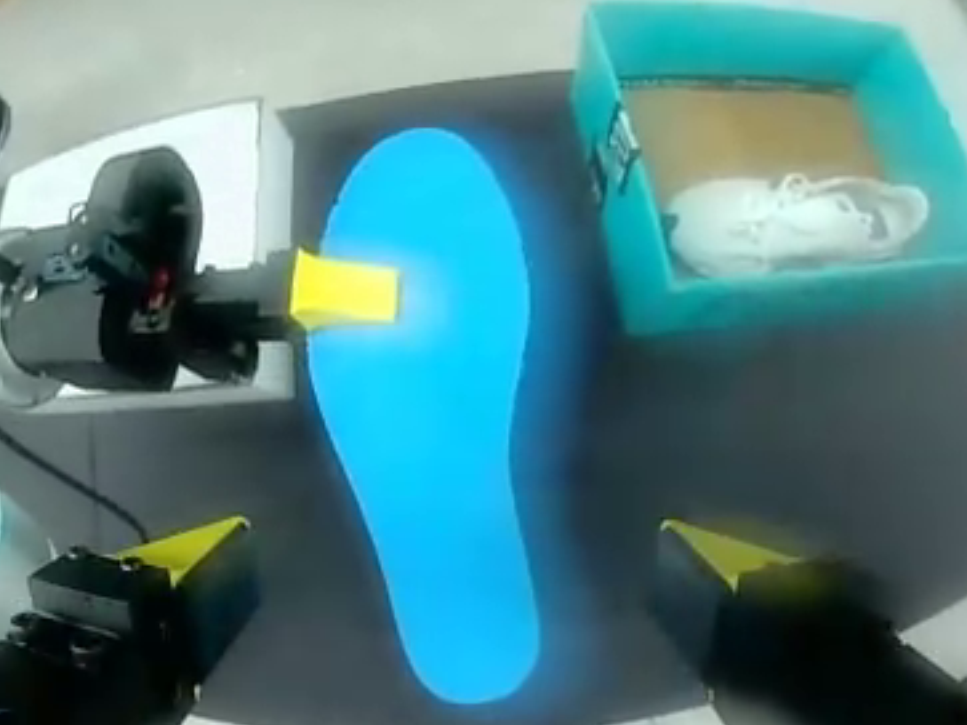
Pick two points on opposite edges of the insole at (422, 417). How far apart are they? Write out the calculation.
Actual span ≈ 7.2 cm
Edges: (322, 420), (511, 415)
Apparent span = √((511 − 322)² + (420 − 415)²) = 189 px
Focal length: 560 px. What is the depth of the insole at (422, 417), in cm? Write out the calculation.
Depth = focal length × actual span / apparent span = 560 × 7.2 / 189 = 21.3 cm
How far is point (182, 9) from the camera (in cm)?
165.6
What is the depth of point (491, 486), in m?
0.204
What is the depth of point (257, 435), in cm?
53.5
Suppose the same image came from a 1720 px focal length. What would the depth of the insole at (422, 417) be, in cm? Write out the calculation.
Depth = focal length × actual span / apparent span = 1720 × 7.2 / 189 = 65.5 cm
